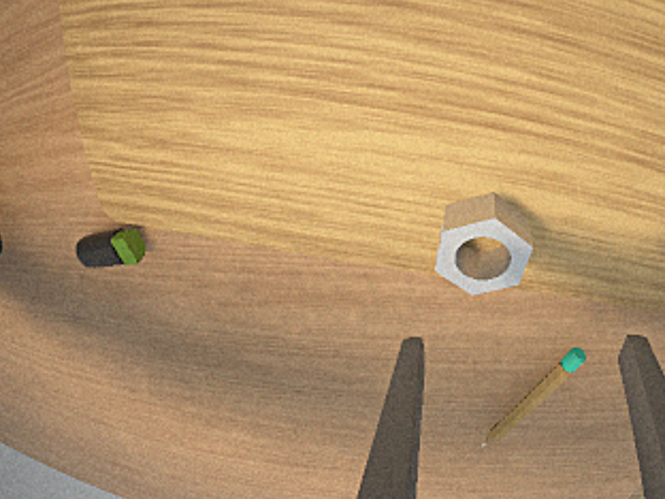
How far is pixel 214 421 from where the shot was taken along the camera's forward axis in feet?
1.11

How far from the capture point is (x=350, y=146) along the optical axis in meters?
0.16

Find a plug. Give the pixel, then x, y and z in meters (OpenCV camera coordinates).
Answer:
(111,248), at (-0.111, -0.001, 0.207)

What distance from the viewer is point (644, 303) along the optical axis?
164mm

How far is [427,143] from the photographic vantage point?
0.487 feet

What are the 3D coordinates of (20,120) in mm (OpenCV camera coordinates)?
(-167, -65, 191)

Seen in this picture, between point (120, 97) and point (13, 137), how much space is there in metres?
0.09

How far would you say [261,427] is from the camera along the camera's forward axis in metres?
0.32

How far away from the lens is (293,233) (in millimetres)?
190

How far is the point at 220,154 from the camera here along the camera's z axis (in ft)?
0.57

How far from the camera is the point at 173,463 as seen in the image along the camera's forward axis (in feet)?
1.50

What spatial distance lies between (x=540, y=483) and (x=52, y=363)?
1.478 ft

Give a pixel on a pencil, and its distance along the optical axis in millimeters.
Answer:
(538,393), 211 millimeters

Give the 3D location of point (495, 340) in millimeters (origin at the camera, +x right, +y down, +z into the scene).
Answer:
(77, 44, 202)

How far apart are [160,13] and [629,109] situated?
16.6cm

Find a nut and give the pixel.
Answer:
(491, 263)
